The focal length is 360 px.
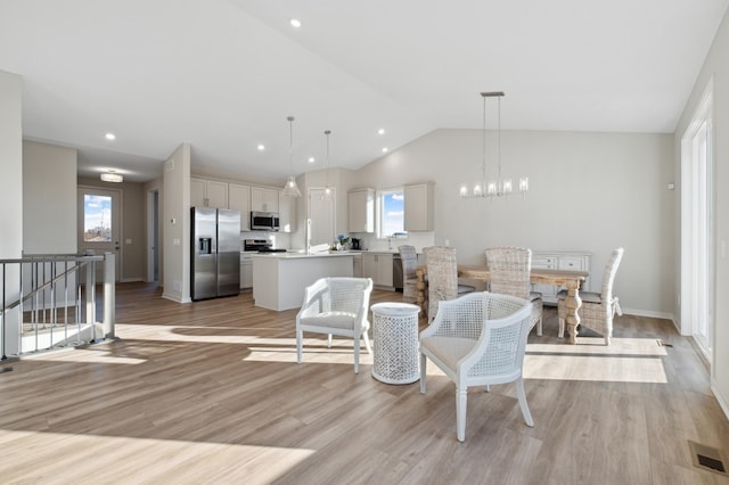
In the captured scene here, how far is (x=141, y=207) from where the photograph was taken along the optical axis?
9.12 m

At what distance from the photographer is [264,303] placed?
5.66 m

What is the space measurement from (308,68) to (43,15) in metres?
2.60

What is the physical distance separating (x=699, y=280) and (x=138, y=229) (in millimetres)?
10707

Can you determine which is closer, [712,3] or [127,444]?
[127,444]

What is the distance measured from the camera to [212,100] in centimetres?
505

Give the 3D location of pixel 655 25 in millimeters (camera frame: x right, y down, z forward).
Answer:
(2095, -1562, 2594)

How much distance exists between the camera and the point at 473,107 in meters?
5.30

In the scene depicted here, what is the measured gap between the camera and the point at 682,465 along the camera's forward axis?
1.77m

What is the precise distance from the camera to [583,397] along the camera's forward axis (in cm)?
252

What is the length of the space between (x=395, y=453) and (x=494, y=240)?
5045 mm

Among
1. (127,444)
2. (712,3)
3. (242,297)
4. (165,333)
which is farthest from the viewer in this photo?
(242,297)

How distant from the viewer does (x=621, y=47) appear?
292 centimetres

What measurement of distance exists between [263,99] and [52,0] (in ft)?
7.88

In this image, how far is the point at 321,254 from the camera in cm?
596

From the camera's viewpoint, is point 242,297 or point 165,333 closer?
point 165,333

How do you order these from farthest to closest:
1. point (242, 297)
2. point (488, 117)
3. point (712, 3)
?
point (242, 297)
point (488, 117)
point (712, 3)

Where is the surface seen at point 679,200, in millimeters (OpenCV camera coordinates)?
(3732, -493, 4270)

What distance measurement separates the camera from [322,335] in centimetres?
415

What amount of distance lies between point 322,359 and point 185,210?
168 inches

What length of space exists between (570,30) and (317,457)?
3.47 meters

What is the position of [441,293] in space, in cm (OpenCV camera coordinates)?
(95, 63, 445)
